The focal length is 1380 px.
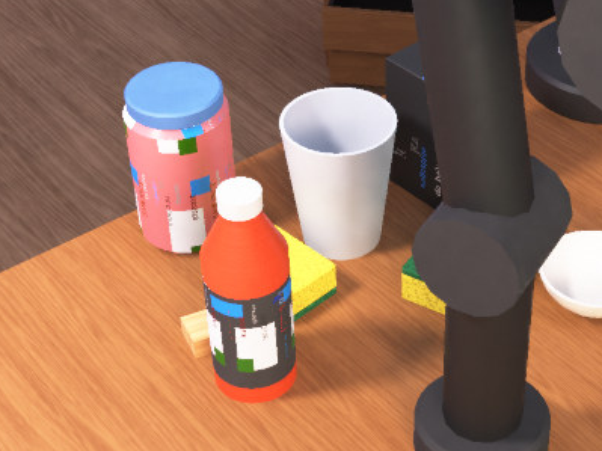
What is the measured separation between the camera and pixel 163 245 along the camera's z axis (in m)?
1.114

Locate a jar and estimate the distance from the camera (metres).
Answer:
[177,151], 1.049 metres

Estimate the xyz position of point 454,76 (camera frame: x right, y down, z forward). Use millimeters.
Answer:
(82, -80, 738)

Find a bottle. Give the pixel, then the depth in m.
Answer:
(248, 297), 0.926 m

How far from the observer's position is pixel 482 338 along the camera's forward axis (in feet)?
2.777

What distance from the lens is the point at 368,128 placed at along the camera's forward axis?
3.607 feet

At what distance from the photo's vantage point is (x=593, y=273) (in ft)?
3.526

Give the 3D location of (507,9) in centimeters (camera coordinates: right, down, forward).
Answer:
(10.9, -11.4, 72.7)

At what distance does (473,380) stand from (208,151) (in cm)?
30.2

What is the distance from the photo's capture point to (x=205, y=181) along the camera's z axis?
107.5 centimetres

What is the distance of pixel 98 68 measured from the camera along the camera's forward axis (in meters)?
2.512

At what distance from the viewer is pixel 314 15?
2623 mm

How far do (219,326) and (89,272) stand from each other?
195 mm

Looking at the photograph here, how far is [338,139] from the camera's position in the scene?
111.5cm
